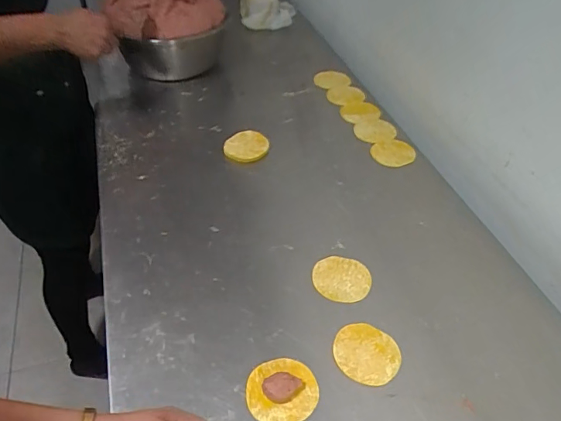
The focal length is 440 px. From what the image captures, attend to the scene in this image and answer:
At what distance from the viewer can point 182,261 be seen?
26.12 inches

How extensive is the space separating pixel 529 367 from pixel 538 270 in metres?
0.186

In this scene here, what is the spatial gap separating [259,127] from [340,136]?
0.176 m

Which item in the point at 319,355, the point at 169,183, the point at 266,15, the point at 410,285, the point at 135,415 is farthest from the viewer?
the point at 266,15

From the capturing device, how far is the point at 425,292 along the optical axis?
633 millimetres

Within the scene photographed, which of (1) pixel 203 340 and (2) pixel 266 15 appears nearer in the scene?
(1) pixel 203 340

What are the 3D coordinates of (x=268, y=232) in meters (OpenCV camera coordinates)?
(-0.020, 0.035, 0.709)

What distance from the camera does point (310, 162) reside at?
846 millimetres

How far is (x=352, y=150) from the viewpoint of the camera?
86.3 cm

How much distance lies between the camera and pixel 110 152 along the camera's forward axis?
0.867 m

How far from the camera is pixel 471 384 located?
548 mm

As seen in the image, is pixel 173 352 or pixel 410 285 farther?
pixel 410 285

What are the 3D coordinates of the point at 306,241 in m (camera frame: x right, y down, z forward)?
(0.041, 0.049, 0.703)

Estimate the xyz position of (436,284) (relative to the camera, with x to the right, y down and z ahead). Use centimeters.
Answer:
(22.8, 10.8, 64.4)

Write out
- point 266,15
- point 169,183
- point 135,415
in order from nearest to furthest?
1. point 135,415
2. point 169,183
3. point 266,15

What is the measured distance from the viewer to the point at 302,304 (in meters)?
0.620

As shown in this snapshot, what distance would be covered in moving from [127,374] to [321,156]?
0.506 m

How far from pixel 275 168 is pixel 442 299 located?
1.260 ft

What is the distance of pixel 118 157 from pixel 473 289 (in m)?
0.648

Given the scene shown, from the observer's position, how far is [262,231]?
71.0cm

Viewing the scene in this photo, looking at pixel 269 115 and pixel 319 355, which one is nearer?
pixel 319 355

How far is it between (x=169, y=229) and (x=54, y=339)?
1.163 metres

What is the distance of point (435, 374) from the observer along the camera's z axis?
549mm
